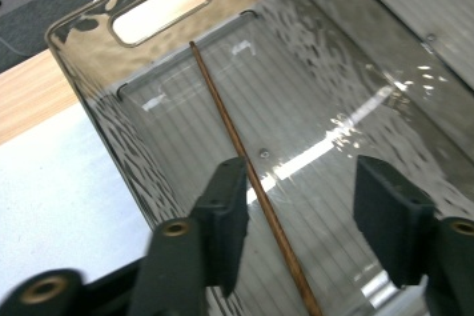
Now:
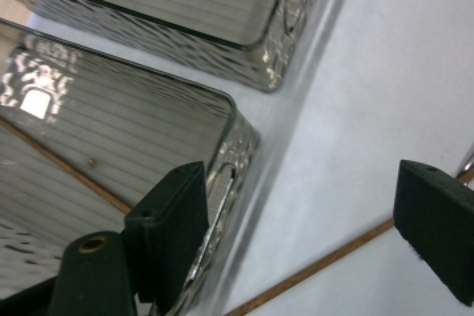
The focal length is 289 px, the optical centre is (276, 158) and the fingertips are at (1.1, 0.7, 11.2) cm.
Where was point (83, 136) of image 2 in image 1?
[268, 123]
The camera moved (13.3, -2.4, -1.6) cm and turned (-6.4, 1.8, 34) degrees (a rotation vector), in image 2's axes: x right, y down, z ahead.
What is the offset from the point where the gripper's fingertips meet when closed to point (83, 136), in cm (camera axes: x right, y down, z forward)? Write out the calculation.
Match in image 1: (268, 123)
Lens distortion: small
With the camera's turn undone = (268, 123) rotated by (6.4, -1.8, -34) degrees = (231, 105)
Shift in x = 231 - 83 = 148 px
Pixels from centre = 231 - 276 = -45 px
Depth = (focal length × move right - pixels from centre × move ahead) / shift = (289 × 13.3 - (-45) × (-1.6)) / 148 = (3843.7 - 72) / 148 = 3771.7 / 148 = 25.5 cm
Right of the camera ≈ -17.2 cm
Down from the camera ≈ -1.9 cm
Offset = (right, down, depth) - fingertips = (-17.2, -1.9, 25.5) - (1.1, 0.7, 11.2) = (-18.3, -2.6, 14.3) cm
Would closing now pinch that exact spot? no
